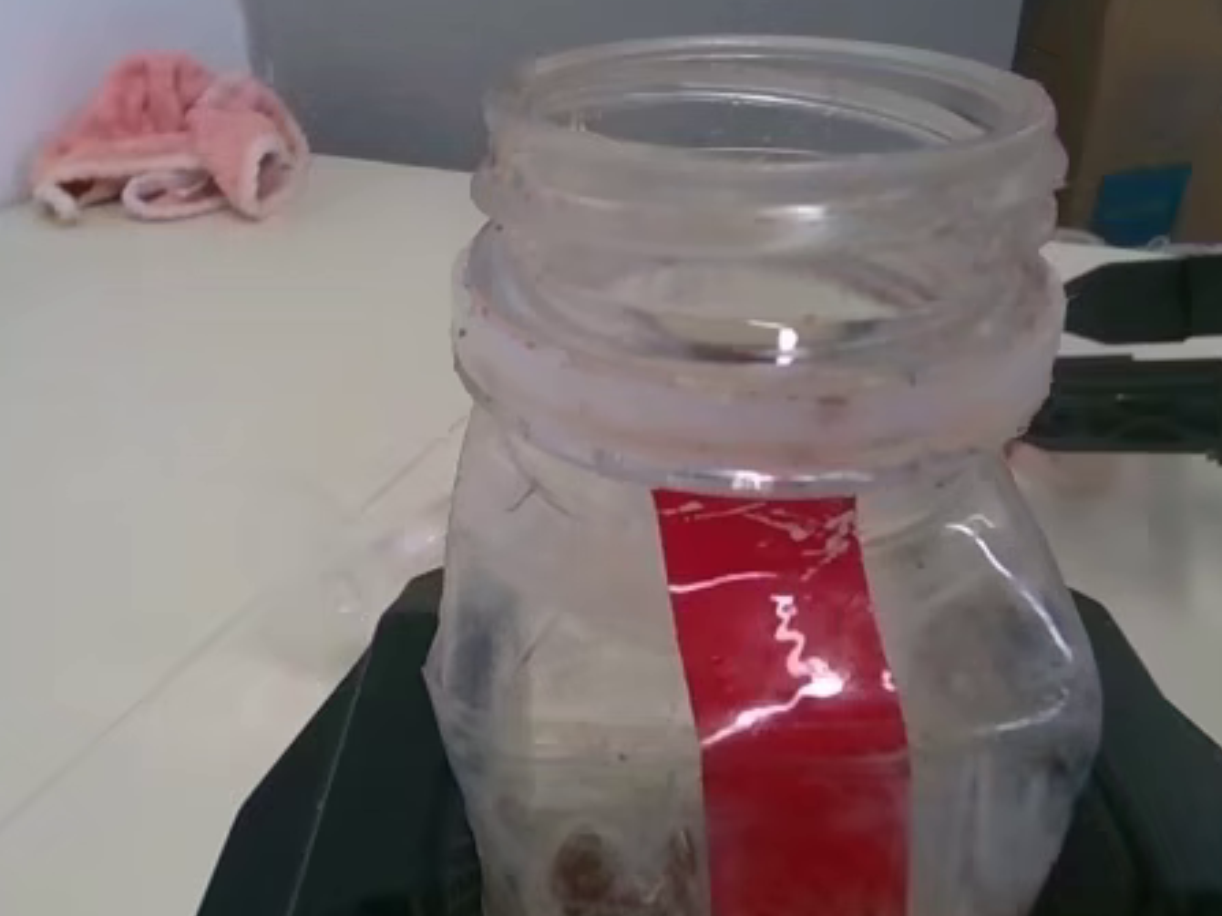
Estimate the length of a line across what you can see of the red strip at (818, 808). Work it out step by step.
Real span ≈ 1.1 cm
Endpoints: (707, 821), (908, 799)
Span in pixels = √((908 − 707)² + (821 − 799)²) = 202 px
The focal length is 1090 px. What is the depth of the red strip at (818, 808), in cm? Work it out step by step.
Distance from the camera = focal length × real span / span in pixels = 1090 × 1.1 / 202 = 5.9 cm
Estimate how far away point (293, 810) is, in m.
0.064
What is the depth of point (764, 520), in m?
0.064
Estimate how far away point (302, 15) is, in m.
0.801
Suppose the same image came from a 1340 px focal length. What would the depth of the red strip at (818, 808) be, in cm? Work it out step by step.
Distance from the camera = focal length × real span / span in pixels = 1340 × 1.1 / 202 = 7.3 cm
